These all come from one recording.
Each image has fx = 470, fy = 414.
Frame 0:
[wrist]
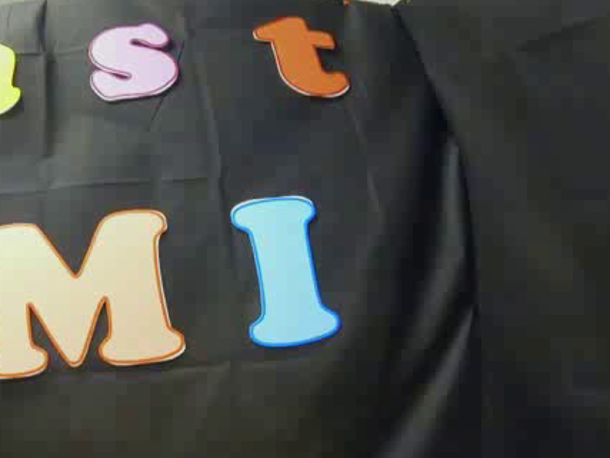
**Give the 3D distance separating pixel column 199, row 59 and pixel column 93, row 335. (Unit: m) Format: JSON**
{"answer_m": 0.760}

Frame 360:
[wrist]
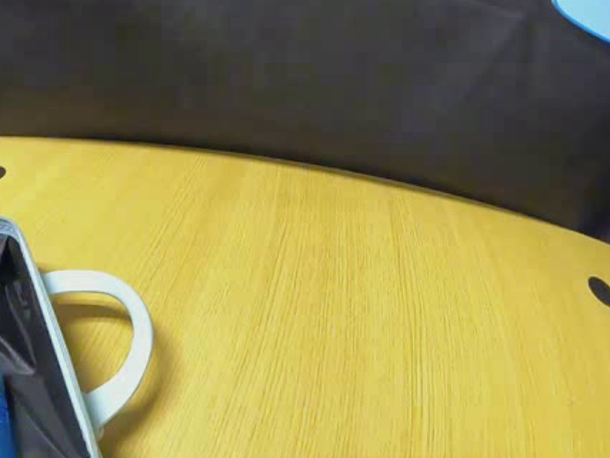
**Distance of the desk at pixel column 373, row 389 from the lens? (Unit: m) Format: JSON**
{"answer_m": 0.352}

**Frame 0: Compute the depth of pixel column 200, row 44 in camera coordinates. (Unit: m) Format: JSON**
{"answer_m": 1.048}

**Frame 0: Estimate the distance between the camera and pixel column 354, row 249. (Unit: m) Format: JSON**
{"answer_m": 0.922}

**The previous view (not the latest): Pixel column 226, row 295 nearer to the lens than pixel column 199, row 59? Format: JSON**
{"answer": true}

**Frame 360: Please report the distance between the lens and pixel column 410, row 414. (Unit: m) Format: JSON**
{"answer_m": 0.338}

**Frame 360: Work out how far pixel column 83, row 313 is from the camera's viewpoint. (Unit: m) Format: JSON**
{"answer_m": 0.364}

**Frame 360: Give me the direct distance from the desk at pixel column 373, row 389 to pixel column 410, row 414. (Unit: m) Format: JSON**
{"answer_m": 0.039}

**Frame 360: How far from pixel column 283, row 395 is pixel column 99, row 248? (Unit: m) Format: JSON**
{"answer_m": 0.264}

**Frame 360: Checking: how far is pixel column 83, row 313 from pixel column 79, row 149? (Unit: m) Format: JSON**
{"answer_m": 0.399}

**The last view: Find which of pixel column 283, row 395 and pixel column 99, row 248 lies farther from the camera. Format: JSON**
{"answer": "pixel column 99, row 248"}

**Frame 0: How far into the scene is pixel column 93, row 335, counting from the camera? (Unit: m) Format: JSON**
{"answer_m": 0.714}

